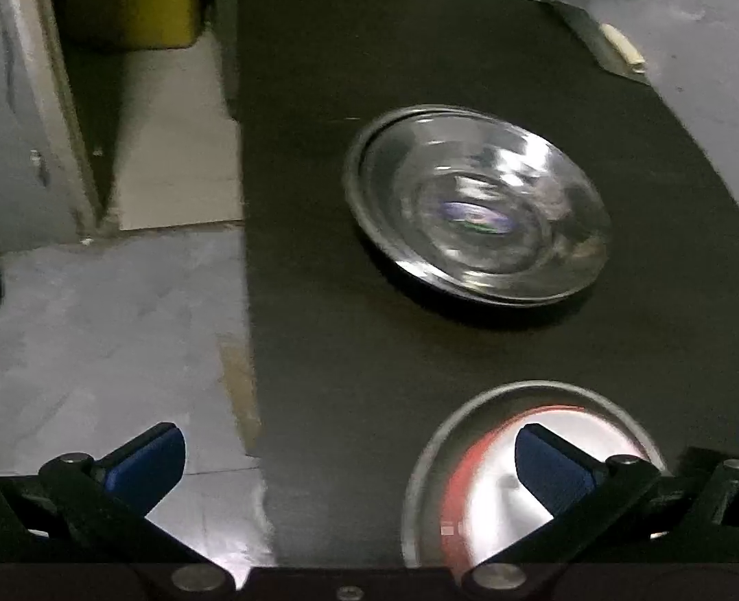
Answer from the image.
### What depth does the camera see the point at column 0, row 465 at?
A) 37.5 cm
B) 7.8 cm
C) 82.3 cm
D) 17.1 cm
C)

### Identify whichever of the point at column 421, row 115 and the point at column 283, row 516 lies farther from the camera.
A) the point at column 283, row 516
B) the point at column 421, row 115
B)

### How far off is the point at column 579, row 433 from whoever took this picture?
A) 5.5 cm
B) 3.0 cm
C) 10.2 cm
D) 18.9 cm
D)

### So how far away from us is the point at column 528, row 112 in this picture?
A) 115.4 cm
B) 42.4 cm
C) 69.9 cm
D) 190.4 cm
B)

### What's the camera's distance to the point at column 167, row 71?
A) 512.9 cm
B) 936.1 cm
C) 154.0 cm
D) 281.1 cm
C)

